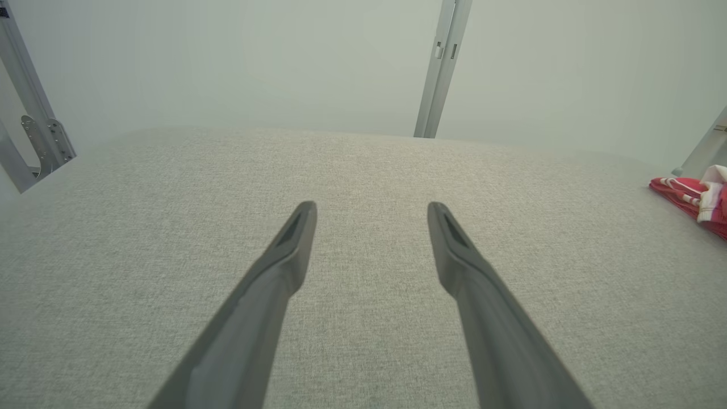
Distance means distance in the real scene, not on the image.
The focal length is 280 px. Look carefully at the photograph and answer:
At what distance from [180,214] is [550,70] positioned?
910 mm

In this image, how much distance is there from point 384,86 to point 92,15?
638 mm

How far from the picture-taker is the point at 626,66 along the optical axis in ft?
2.459

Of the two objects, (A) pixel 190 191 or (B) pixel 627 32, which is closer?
(A) pixel 190 191

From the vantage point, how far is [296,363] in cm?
16.7

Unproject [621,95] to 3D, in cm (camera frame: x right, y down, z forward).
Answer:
(78.0, -30.6, 80.5)

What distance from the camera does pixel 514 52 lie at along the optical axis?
2.308 feet

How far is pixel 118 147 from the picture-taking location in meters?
0.328

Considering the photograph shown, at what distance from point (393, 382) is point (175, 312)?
14.7cm

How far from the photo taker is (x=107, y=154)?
316 mm

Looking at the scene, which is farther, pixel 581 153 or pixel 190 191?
pixel 581 153

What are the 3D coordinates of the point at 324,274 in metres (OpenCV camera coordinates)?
(-0.031, 0.061, 0.216)

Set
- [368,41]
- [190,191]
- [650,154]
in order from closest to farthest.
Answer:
[190,191] < [368,41] < [650,154]

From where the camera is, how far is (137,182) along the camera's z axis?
27.8 cm

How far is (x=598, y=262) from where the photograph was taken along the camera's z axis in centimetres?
26.6

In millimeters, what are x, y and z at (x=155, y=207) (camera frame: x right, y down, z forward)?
(-193, 10, 251)

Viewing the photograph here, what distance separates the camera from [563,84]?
768 millimetres

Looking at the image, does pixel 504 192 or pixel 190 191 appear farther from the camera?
pixel 504 192

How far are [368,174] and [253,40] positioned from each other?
1.612ft

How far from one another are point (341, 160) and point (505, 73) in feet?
2.040

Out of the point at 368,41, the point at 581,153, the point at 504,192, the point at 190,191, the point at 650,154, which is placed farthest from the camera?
the point at 650,154

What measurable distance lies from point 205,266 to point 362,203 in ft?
0.498

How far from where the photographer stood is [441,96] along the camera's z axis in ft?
2.480
